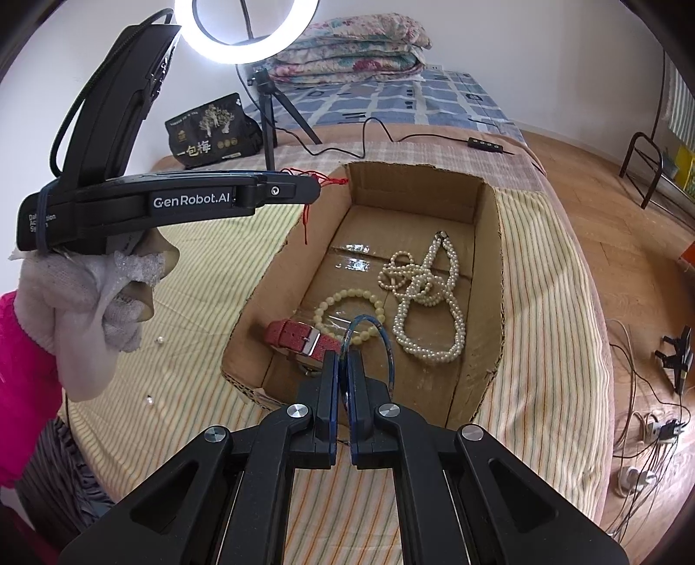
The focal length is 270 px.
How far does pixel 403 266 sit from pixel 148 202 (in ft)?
0.749

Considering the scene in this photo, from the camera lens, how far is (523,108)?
1015mm

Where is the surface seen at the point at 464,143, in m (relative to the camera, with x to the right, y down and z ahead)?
(0.229, -0.273, 0.409)

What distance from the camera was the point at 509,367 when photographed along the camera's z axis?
190mm

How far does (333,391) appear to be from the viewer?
0.091 m

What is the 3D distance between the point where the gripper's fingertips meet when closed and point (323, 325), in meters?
0.101

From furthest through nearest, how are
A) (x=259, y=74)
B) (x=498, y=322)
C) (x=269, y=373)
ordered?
(x=259, y=74)
(x=269, y=373)
(x=498, y=322)

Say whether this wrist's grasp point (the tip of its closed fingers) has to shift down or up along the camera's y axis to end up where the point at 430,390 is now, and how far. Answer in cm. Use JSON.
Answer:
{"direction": "down", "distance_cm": 4.1}

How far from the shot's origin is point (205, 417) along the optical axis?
0.204 m

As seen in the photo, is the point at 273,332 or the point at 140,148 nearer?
the point at 273,332

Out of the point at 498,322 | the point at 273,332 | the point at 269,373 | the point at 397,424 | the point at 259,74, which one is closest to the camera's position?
the point at 397,424

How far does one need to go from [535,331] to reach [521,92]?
63.39 inches

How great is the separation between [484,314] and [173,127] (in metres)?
0.703

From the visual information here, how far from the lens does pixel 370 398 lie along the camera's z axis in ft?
0.289

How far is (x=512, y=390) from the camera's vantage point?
0.178 metres

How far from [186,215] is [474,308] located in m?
0.216

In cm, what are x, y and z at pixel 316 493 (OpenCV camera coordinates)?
(-1.9, 15.4, 15.8)

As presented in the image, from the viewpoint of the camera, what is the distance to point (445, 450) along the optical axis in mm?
63

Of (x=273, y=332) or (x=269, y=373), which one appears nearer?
(x=273, y=332)

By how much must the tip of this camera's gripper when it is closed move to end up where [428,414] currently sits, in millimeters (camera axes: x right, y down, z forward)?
(63, 57, 47)

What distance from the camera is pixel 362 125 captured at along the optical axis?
49.4 cm

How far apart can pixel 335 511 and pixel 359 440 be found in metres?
0.142

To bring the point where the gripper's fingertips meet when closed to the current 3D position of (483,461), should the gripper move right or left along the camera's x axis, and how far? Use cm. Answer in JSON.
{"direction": "right", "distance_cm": 3.7}

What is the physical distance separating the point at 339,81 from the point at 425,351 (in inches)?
45.09

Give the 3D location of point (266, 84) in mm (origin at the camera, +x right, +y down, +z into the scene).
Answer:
(-128, -345, 342)

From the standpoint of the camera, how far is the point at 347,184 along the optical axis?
298 mm

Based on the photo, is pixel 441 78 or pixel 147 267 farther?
pixel 441 78
